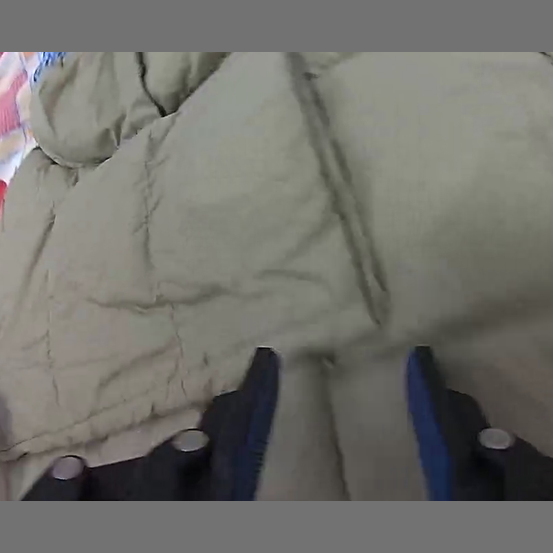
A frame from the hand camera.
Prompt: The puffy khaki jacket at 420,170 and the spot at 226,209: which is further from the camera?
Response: spot at 226,209

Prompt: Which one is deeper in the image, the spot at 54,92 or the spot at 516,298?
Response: spot at 54,92

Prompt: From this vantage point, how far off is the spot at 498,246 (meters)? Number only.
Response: 0.118

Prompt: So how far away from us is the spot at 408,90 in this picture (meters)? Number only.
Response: 0.144

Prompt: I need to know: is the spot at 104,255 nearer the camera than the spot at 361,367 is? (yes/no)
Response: no

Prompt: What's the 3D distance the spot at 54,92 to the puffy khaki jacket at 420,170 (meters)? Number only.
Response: 0.258

